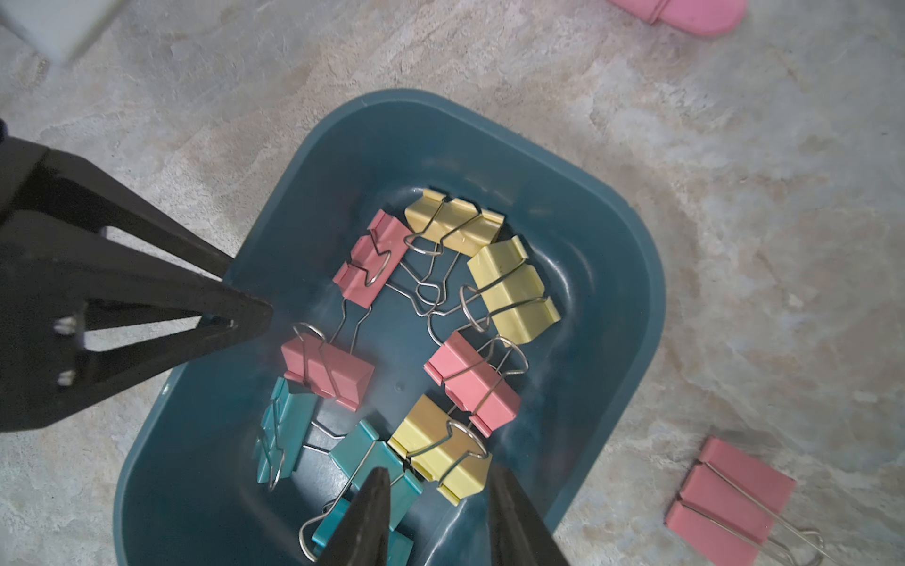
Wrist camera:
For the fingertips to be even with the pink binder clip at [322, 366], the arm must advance 80 mm.
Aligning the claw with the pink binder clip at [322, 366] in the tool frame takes 66 mm to the left and 22 mm down.
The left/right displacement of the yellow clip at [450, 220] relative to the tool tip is 5 mm to the right.
